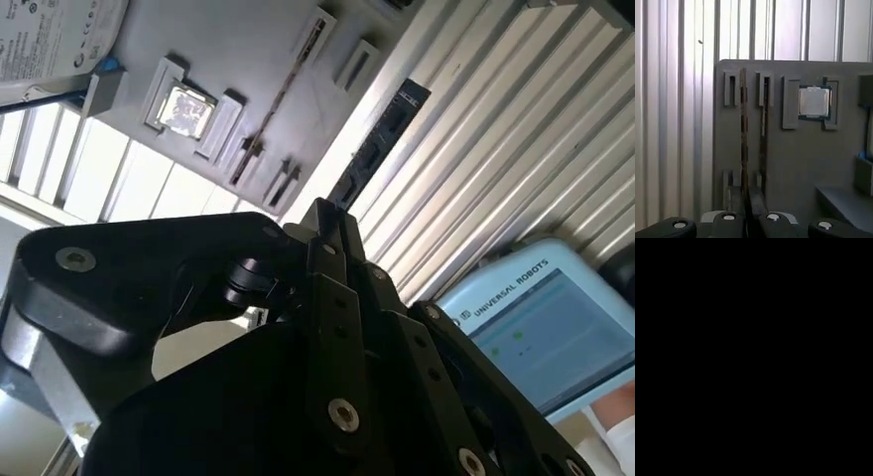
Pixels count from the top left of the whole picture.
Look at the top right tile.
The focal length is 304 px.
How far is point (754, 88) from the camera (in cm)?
33.3
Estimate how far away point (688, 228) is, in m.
0.10
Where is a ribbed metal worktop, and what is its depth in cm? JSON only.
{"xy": [646, 79], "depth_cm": 33.8}
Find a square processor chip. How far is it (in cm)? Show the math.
Position in the image: (813, 102)
Edge pixels: (814, 118), (815, 86)
Span in the image = √((815 − 814)² + (118 − 86)²) = 32 px
Actual span ≈ 3.5 cm
Depth = focal length × actual span ÷ span in the image = 304 × 3.5 ÷ 32 = 33.2 cm
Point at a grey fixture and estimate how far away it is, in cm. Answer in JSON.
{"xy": [783, 156], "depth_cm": 34.2}
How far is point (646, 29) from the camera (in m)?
0.33
